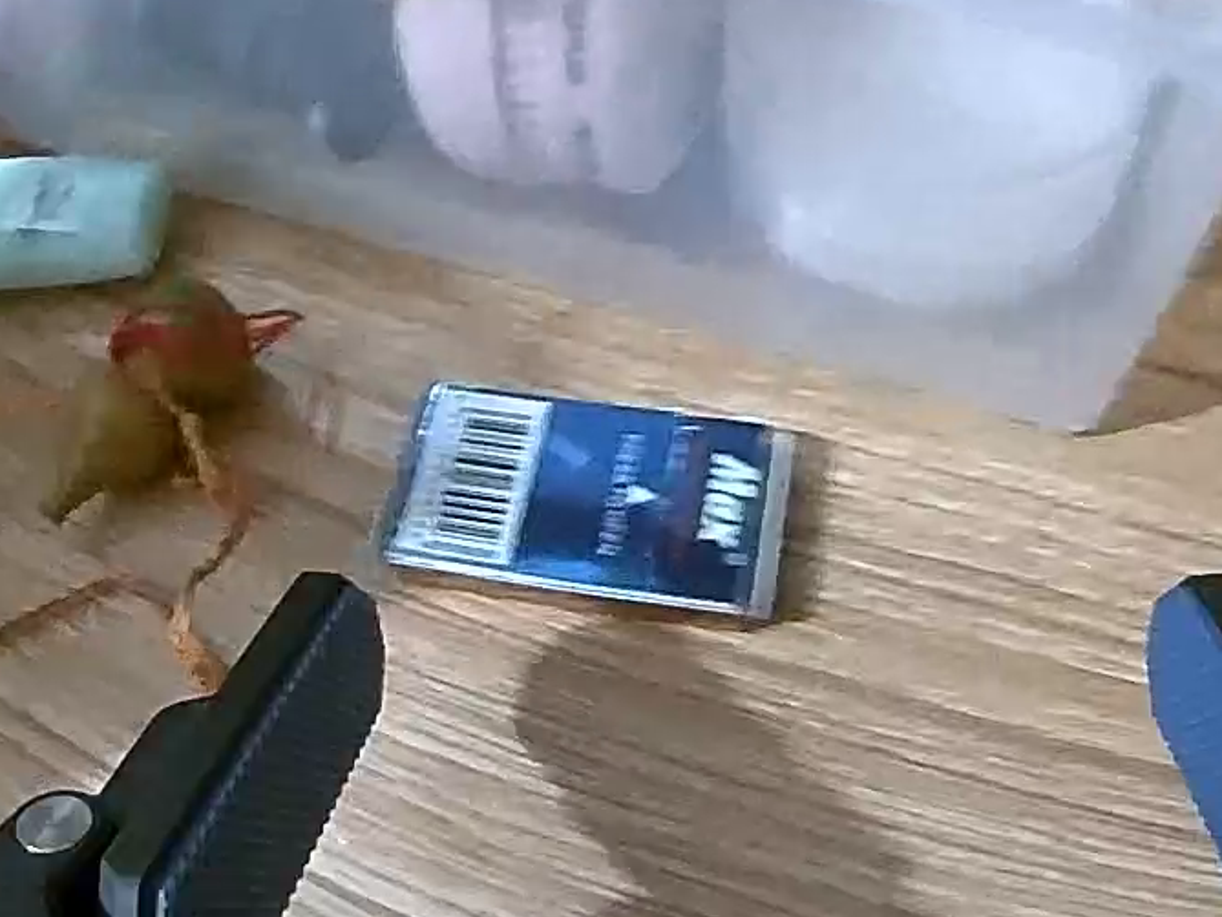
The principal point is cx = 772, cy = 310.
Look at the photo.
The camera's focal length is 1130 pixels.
Could you estimate the x, y, z coordinates of the blue card pack relative to the camera? I'd like them in millimetres, and the axes are x right, y down, z forward. Answer: -22, 26, 141
